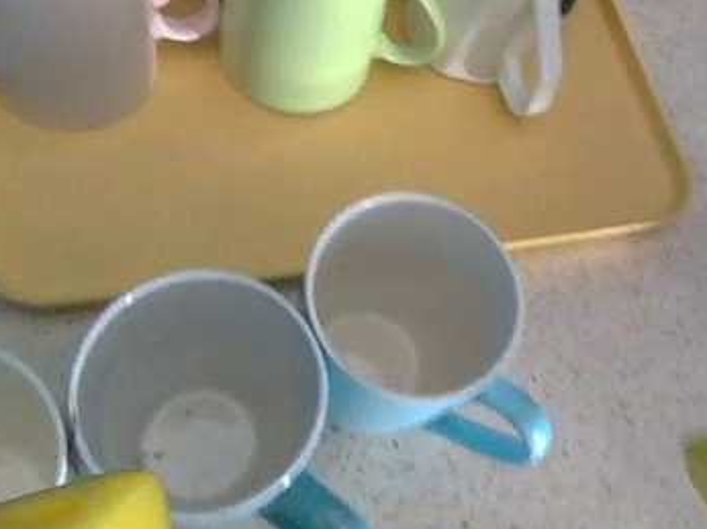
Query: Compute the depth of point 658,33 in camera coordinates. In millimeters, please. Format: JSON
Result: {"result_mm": 515}
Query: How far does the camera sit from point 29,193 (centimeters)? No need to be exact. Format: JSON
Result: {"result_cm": 39}
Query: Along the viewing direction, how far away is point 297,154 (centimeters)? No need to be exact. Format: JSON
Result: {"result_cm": 42}
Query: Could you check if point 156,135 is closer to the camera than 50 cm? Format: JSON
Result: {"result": true}
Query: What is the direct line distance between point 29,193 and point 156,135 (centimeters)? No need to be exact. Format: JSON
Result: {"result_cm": 7}
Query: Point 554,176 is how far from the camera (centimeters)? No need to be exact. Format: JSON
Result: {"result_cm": 45}
